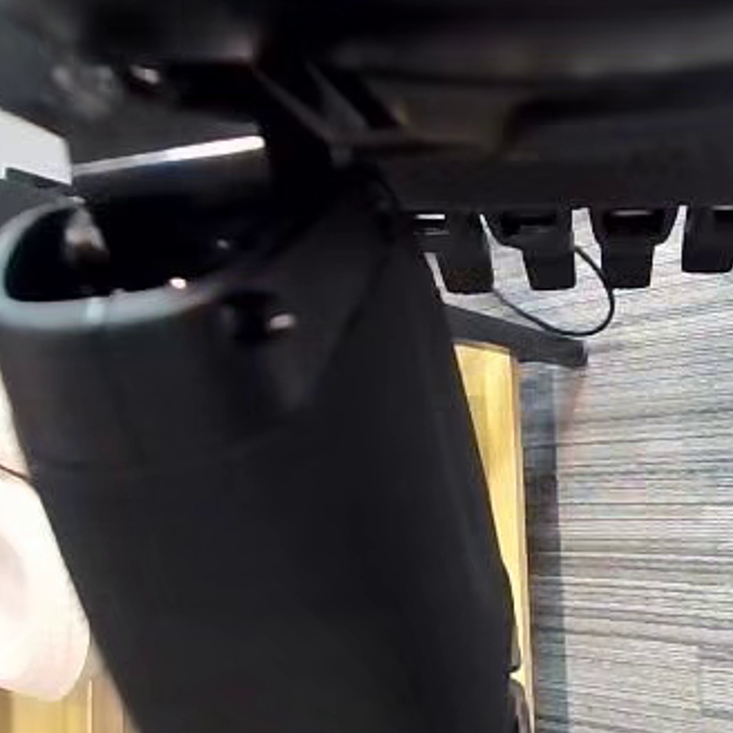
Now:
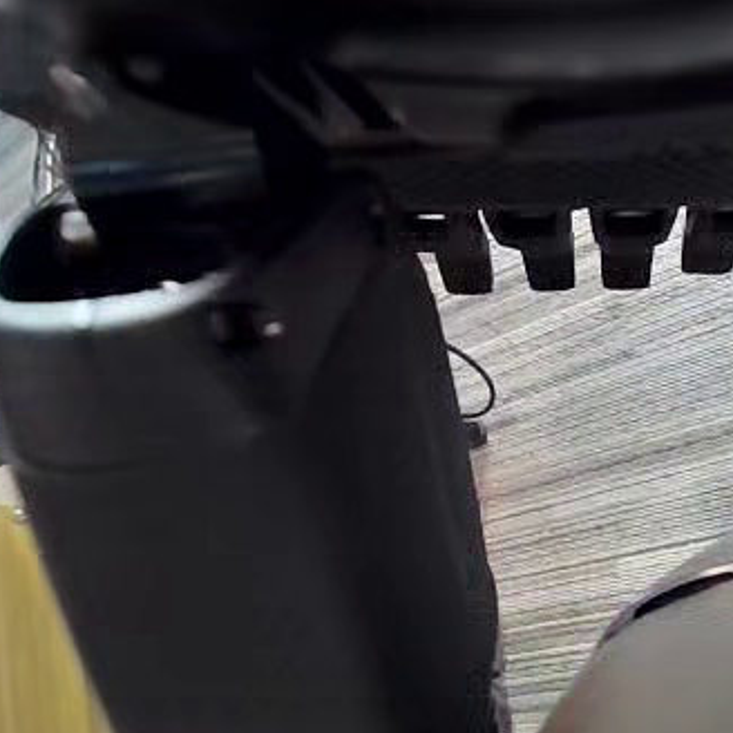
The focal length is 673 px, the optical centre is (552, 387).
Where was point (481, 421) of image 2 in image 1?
[586, 341]
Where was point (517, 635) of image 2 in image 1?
[584, 559]
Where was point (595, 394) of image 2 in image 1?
[714, 335]
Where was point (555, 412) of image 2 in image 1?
[666, 346]
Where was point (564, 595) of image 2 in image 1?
[639, 530]
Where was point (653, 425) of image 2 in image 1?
out of view
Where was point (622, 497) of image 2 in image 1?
[723, 445]
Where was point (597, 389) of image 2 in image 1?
[718, 331]
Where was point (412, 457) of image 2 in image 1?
on the gripper
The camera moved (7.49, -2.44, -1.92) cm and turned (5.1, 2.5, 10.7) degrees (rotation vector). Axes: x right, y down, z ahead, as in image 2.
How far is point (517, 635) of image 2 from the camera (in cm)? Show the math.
In image 1: (584, 559)
Lens distortion: small
Without the rotation = (584, 559) rotated by (-5.1, -2.5, -10.7) degrees = (593, 617)
Disparity in x = 593 − 517 = 76 px
Pixels from centre = 593 − 552 = 41 px
Depth = (focal length × move right − pixels from centre × move ahead) ÷ disparity = (673 × 7.49 − 41 × (-1.92)) ÷ 76 = (5040.77 − (-78.72)) ÷ 76 = 5119.49 ÷ 76 = 67.4 cm
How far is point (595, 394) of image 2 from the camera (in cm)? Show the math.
In image 1: (714, 335)
Lens distortion: small
Without the rotation = (714, 335) rotated by (-5.1, -2.5, -10.7) degrees = (676, 369)
Disparity in x = 676 − 595 = 81 px
Pixels from centre = 676 − 552 = 124 px
Depth = (focal length × move right − pixels from centre × move ahead) ÷ disparity = (673 × 7.49 − 124 × (-1.92)) ÷ 81 = (5040.77 − (-238.08)) ÷ 81 = 5278.85 ÷ 81 = 65.2 cm
